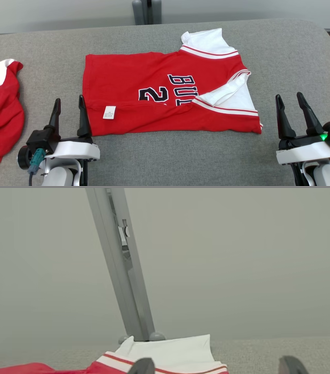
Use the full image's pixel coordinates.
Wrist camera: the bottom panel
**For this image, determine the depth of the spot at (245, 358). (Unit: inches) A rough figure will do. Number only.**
14

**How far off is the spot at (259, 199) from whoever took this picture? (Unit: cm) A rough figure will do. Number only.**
59

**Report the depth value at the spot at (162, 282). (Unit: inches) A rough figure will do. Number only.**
28

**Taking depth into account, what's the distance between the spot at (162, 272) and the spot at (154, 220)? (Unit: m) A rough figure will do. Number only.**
0.11

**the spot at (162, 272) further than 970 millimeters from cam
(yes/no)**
No.

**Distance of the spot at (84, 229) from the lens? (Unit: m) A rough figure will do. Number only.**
0.70

